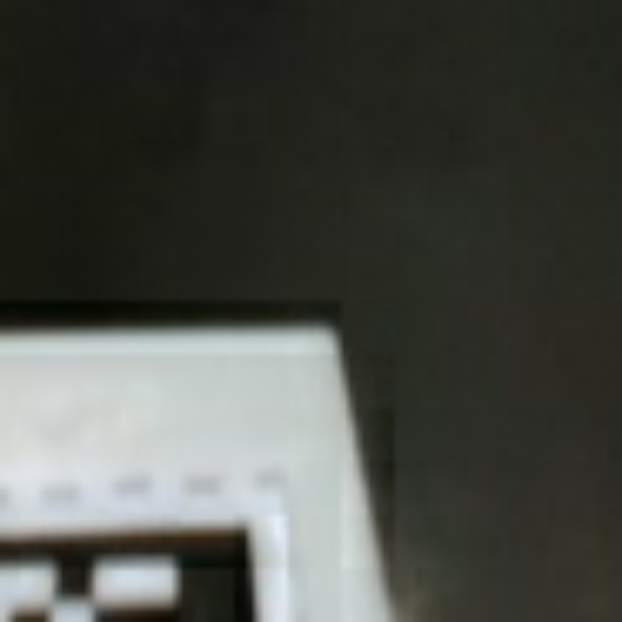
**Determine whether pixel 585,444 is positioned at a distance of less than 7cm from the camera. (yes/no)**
No.

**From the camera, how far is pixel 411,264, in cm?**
13.7cm.

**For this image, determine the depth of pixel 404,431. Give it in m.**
0.142m.

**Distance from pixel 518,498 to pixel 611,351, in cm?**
1.6cm.

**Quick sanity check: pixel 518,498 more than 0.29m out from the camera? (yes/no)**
No.

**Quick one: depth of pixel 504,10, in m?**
0.131m.

